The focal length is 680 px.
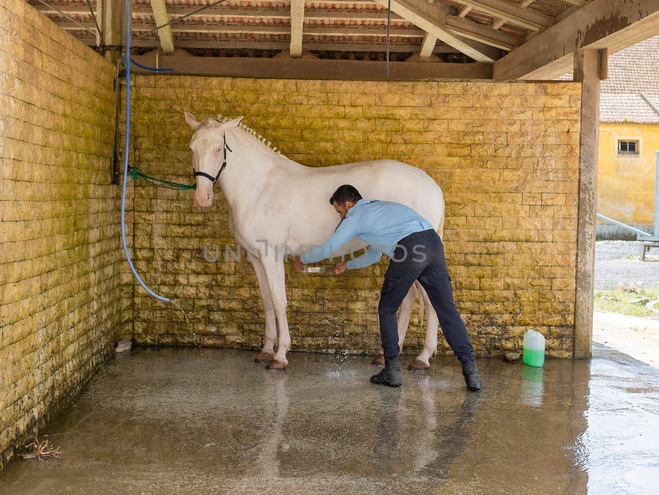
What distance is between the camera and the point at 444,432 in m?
4.13

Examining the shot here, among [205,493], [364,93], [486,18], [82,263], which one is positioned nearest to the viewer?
[205,493]

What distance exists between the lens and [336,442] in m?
3.90

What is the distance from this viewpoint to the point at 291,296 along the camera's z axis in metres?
6.21

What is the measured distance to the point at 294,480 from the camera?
333cm

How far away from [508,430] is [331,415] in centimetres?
111

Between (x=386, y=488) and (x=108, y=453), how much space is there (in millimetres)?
1520

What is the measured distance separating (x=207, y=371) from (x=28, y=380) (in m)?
1.81

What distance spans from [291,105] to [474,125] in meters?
1.67

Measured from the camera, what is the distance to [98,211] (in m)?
5.24

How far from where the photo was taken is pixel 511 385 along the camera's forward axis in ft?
17.3

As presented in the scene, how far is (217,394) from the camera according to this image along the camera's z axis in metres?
4.82

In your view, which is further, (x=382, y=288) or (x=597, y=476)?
(x=382, y=288)

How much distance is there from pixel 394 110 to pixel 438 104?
40 centimetres

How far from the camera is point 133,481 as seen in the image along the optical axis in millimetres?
3271

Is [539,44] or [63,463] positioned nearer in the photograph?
[63,463]

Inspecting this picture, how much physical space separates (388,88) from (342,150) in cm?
69

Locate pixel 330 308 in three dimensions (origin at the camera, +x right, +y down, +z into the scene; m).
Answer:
(0.01, 0.56, 6.22)

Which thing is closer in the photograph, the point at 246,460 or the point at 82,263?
the point at 246,460

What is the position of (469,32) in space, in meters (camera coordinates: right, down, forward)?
(1.51, -2.31, 7.34)

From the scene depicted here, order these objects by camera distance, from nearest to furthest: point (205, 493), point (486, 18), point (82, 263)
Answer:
1. point (205, 493)
2. point (82, 263)
3. point (486, 18)

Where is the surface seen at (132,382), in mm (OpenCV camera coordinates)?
(-1490, 1015, 5070)

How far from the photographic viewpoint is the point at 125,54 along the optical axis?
6104mm
